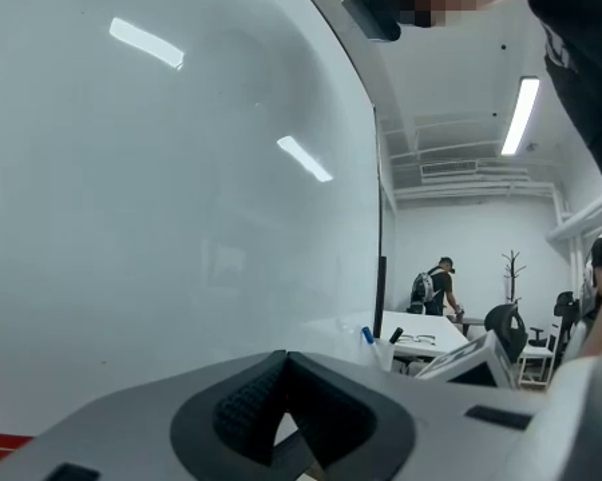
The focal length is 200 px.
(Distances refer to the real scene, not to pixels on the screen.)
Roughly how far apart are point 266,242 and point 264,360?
0.459ft

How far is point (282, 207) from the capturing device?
238mm

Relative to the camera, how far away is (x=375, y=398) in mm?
57

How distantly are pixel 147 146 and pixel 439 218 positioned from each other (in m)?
4.224

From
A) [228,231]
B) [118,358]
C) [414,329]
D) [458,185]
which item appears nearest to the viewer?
[118,358]

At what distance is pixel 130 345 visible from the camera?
3.96 inches

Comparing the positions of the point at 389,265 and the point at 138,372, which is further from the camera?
the point at 389,265

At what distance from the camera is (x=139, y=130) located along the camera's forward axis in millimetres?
108

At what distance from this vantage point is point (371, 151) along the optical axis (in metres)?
0.581

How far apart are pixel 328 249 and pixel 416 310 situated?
2.665m

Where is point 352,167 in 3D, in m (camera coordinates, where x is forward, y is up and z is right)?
(0.436, 0.163, 0.116)

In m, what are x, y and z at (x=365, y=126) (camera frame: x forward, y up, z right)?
(0.567, 0.350, 0.200)

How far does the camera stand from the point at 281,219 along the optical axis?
0.777 feet

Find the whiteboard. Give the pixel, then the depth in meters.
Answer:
[113,205], 0.098 meters

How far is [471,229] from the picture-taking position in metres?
3.030

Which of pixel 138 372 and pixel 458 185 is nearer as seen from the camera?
pixel 138 372

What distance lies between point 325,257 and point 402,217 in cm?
393.5

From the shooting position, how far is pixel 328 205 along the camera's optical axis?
333 millimetres
